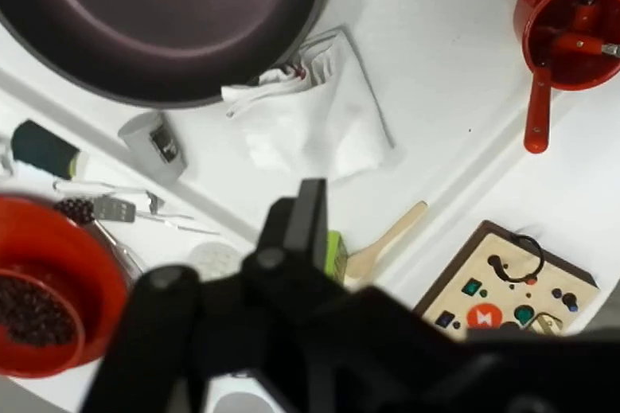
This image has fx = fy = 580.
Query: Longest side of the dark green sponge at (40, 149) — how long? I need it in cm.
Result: 7.3
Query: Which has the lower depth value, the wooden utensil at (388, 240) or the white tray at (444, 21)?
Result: white tray
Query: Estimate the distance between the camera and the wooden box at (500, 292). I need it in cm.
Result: 64.2
